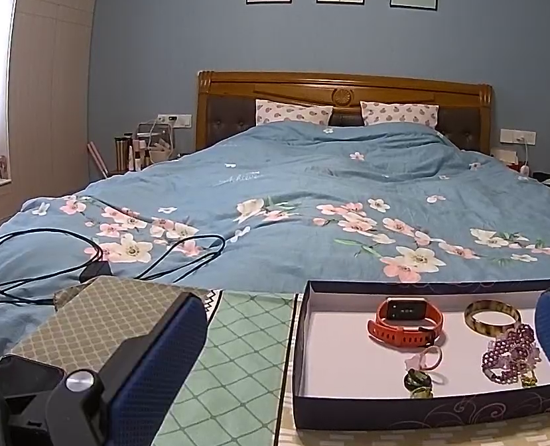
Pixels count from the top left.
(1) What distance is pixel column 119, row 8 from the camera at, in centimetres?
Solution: 247.8 centimetres.
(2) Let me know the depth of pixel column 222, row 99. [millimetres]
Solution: 2409 millimetres.
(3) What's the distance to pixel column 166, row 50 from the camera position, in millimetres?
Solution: 2491 millimetres.
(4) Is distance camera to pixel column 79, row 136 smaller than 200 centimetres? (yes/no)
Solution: No.
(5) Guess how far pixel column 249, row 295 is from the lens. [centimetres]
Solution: 45.1 centimetres.
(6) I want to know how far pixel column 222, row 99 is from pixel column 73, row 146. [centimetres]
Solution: 117.0 centimetres.
